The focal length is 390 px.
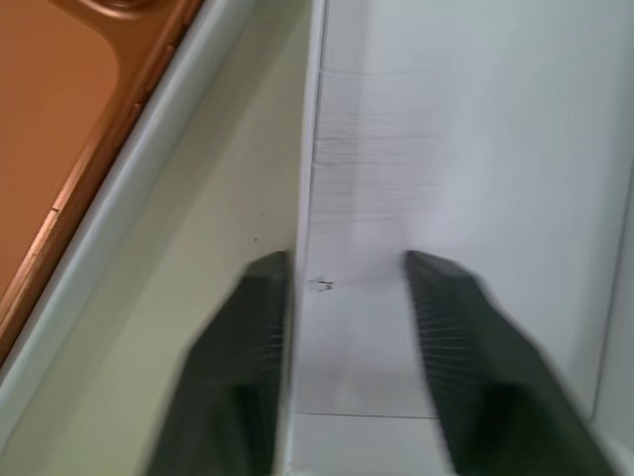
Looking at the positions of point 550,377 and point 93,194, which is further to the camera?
point 93,194

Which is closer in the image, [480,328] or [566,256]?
[480,328]

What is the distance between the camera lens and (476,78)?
95 millimetres

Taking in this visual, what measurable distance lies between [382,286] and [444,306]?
25mm

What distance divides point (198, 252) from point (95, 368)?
1.74 inches

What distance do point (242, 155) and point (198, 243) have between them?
26mm

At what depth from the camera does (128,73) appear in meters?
0.083

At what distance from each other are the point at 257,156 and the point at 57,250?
0.052 meters

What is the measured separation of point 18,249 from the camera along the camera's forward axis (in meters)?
0.085

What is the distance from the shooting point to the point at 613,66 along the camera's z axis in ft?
0.323

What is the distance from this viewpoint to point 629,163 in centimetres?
9.9

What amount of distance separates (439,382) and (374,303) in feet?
0.092

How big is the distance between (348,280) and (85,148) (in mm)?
67

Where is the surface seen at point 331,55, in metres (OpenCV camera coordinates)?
(0.005, -0.044, 0.094)

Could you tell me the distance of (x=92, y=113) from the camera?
8.3cm

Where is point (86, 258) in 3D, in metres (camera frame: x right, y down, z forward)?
(-0.052, 0.005, 0.090)

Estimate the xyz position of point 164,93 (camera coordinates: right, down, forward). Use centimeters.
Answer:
(-3.2, -3.2, 8.5)

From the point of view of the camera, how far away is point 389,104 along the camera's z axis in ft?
0.309

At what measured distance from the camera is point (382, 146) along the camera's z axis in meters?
0.096

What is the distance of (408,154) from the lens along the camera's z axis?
9.7 centimetres

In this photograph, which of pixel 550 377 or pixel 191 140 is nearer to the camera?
pixel 550 377
